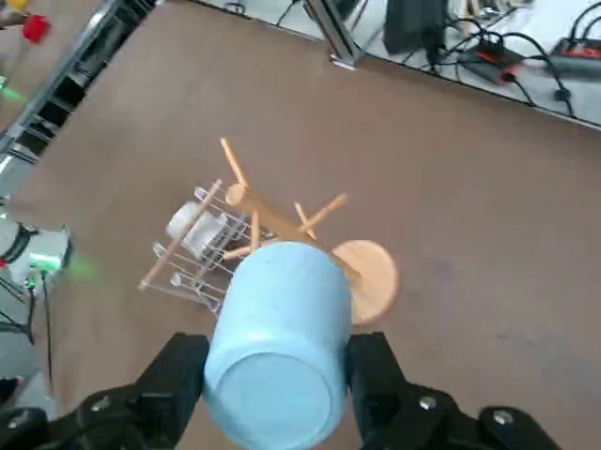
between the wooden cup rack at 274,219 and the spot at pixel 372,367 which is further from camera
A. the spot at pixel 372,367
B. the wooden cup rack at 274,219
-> B
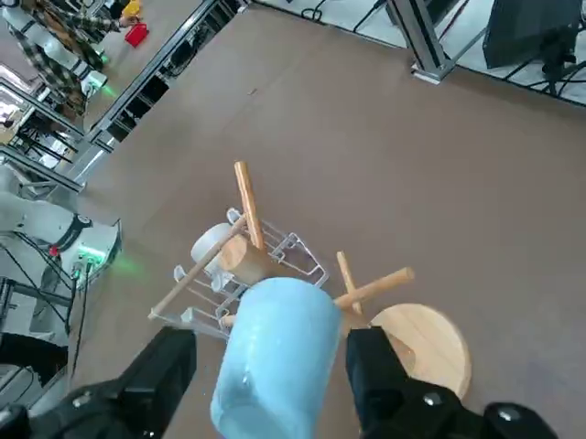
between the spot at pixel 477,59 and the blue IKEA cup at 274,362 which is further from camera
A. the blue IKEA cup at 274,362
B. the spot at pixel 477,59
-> B
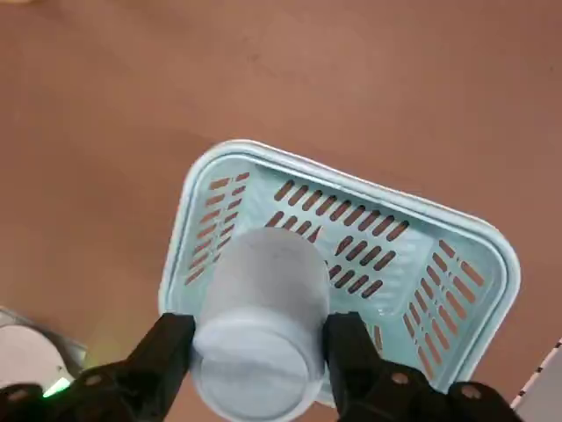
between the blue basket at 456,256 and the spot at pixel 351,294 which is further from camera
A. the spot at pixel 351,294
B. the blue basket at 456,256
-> A
